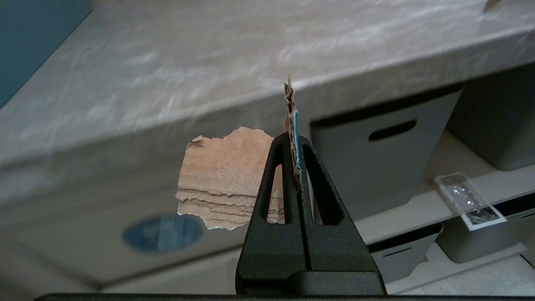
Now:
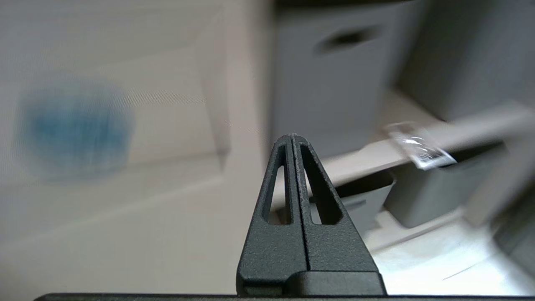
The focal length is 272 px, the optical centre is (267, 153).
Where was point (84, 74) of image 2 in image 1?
[174, 202]
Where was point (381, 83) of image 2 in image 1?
[430, 154]
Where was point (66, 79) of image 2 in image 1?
[161, 207]
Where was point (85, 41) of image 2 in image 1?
[177, 184]
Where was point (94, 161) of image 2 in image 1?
[176, 250]
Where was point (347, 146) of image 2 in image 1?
[394, 203]
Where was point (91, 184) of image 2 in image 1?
[173, 264]
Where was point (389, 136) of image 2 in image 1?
[438, 188]
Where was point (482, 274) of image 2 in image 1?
out of view
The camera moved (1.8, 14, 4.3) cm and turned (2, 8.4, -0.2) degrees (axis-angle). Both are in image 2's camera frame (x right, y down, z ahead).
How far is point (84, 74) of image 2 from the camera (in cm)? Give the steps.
In image 1: (174, 202)
Lens distortion: small
Corrected for the turn = (174, 202) rotated by (-2, -8.4, 0.2) degrees = (126, 215)
Parallax in y = 215 - 74 = 141 px
Pixels from centre = 215 - 153 = 62 px
Depth = (focal length · move down - pixels from centre · move ahead) / parallax = (272 · 14 - 62 · 4.3) / 141 = (3808 - 266.6) / 141 = 3541.4 / 141 = 25.1 cm
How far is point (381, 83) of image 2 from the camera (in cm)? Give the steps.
In image 1: (430, 154)
Lens distortion: small
Corrected for the turn = (430, 154) rotated by (-2, -8.4, 0.2) degrees = (380, 164)
Parallax in y = 164 - 83 = 81 px
Pixels from centre = 164 - 153 = 11 px
Depth = (focal length · move down - pixels from centre · move ahead) / parallax = (272 · 14 - 11 · 4.3) / 81 = (3808 - 47.3) / 81 = 3760.7 / 81 = 46.4 cm
